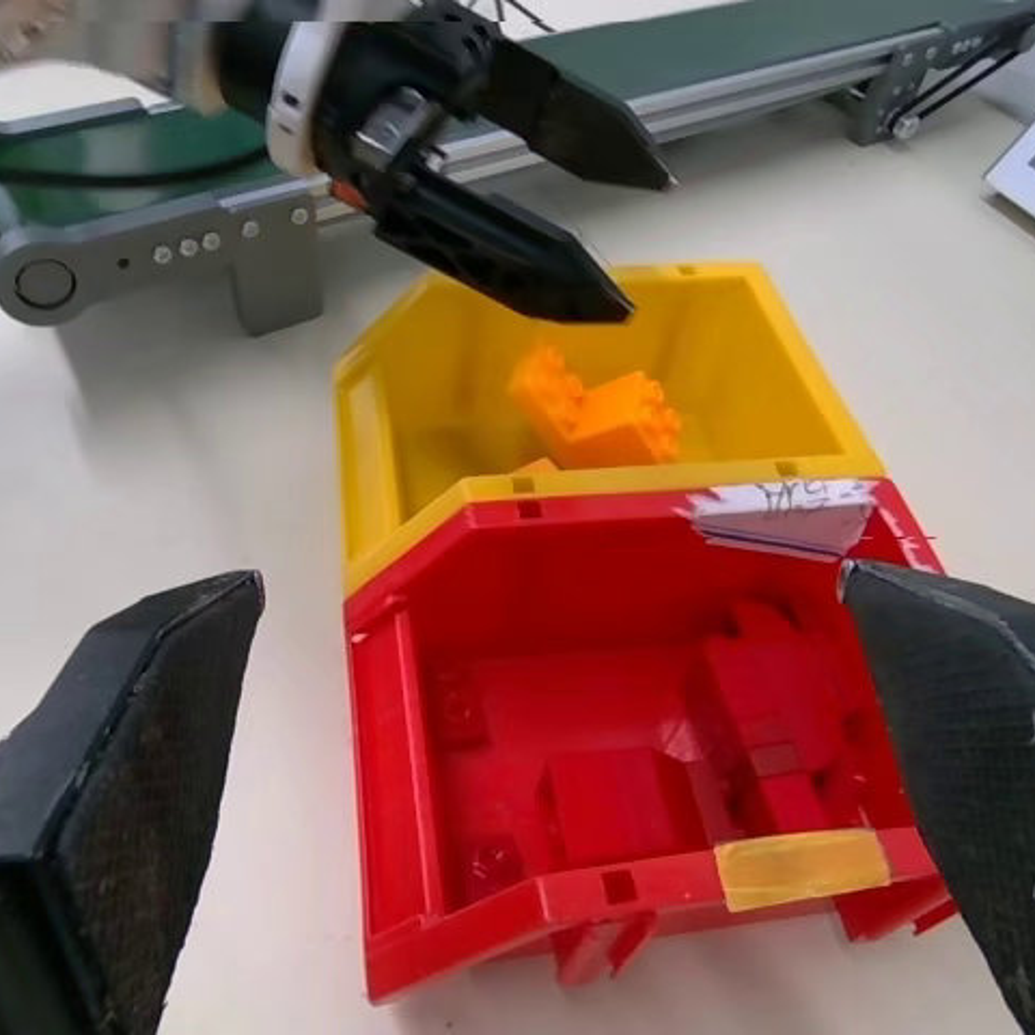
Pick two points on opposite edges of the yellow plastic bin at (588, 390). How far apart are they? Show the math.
True size ≈ 17.7 cm
Opposite edges: (341, 445), (804, 344)
Apparent size = sqrt((804 - 341)^2 + (445 - 344)^2) = 474 px
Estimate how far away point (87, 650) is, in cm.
7.6
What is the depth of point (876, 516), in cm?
26.4
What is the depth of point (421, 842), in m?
0.214
